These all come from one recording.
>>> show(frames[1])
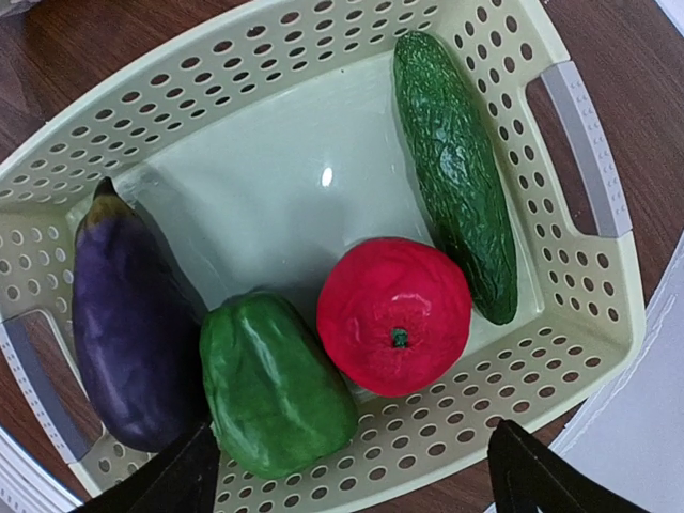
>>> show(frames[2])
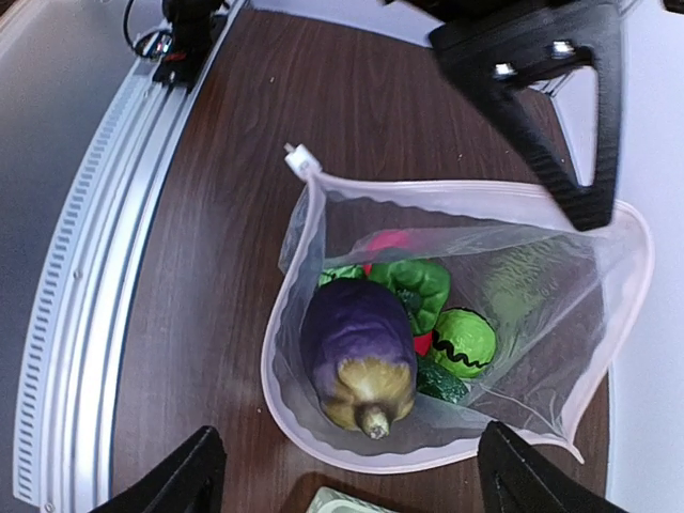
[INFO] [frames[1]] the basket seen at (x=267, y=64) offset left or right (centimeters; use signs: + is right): -4.0
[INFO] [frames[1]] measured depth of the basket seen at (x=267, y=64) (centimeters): 15.3
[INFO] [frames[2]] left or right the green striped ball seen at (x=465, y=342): right
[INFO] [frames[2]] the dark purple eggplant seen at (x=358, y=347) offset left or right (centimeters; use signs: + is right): +0.3
